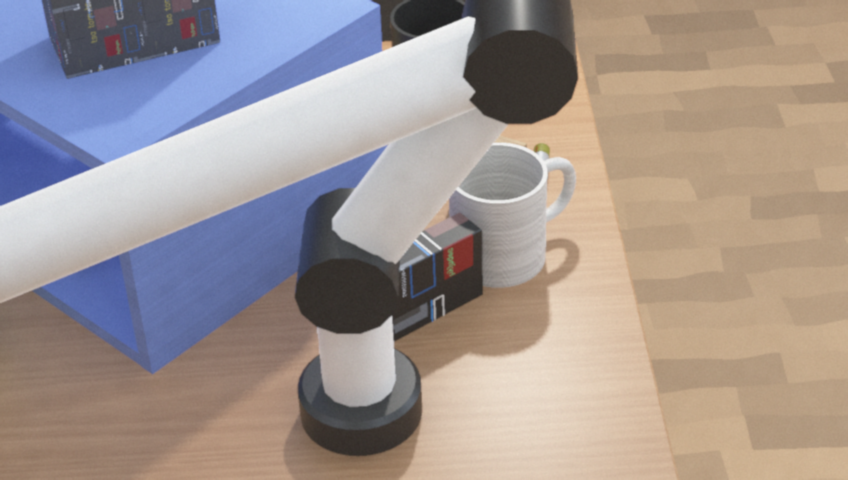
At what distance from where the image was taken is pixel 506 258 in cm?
127.9

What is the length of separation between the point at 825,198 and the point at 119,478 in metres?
1.528

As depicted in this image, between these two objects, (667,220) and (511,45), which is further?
(667,220)

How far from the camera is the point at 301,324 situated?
4.175 feet

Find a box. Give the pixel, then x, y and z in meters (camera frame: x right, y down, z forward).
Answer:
(438, 274), at (0.011, 0.026, 1.244)

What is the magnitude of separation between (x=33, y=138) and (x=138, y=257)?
1.092ft

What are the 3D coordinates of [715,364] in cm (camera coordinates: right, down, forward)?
(38.6, 16.5, 216.9)

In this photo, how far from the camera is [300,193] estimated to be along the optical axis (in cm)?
128.1

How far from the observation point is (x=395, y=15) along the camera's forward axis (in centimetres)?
143.3

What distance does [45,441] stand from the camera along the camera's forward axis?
1.185 metres

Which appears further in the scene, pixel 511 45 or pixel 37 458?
pixel 37 458

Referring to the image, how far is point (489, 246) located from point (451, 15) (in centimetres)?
27.6

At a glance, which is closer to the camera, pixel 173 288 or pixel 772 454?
pixel 173 288

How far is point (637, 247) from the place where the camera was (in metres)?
2.358

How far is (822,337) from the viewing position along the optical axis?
220.2 centimetres

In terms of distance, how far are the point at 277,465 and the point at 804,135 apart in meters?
1.589

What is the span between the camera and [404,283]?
1224mm

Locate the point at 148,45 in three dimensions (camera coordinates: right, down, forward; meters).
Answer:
(-0.202, -0.143, 1.202)
